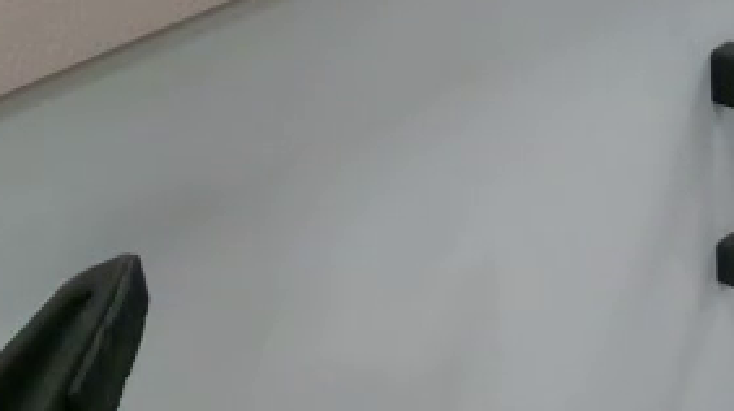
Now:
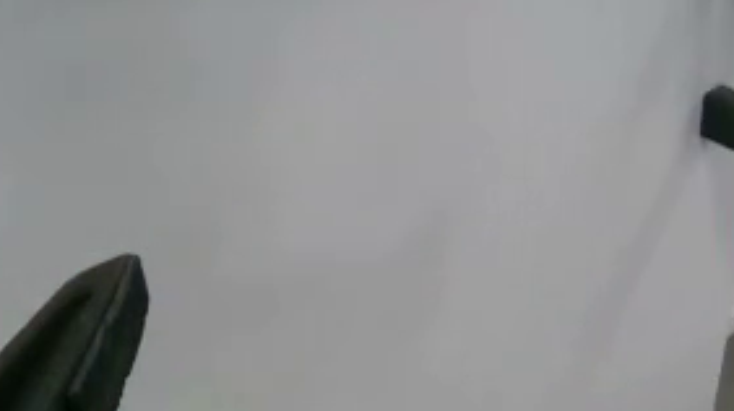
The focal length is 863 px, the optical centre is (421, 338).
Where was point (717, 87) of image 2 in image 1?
[728, 235]
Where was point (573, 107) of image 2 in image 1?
[588, 272]
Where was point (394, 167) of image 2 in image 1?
[420, 345]
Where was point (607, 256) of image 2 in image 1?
[637, 403]
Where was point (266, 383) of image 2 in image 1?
out of view
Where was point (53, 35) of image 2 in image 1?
hidden
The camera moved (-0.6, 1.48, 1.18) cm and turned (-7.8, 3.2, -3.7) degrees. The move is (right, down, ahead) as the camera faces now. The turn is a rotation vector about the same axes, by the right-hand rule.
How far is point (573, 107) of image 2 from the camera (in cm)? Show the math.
Same point in image 1: (588, 272)
Lens distortion: small
With the camera's turn undone = (588, 272) rotated by (7.8, -3.2, 3.7) degrees = (549, 163)
Parallax in y = 163 − 107 = 56 px
Pixels from centre = 163 − 338 = -175 px
Depth = (focal length × move down − pixels from centre × move ahead) ÷ parallax = (863 × 1.48 − (-175) × 1.18) ÷ 56 = (1277.24 − (-206.5)) ÷ 56 = 1483.74 ÷ 56 = 26.5 cm
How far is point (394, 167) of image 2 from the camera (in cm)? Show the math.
Same point in image 1: (420, 345)
Lens distortion: small
With the camera's turn undone = (420, 345) rotated by (7.8, -3.2, 3.7) degrees = (375, 225)
Parallax in y = 225 − 167 = 58 px
Pixels from centre = 225 − 338 = -113 px
Depth = (focal length × move down − pixels from centre × move ahead) ÷ parallax = (863 × 1.48 − (-113) × 1.18) ÷ 58 = (1277.24 − (-133.34)) ÷ 58 = 1410.58 ÷ 58 = 24.3 cm
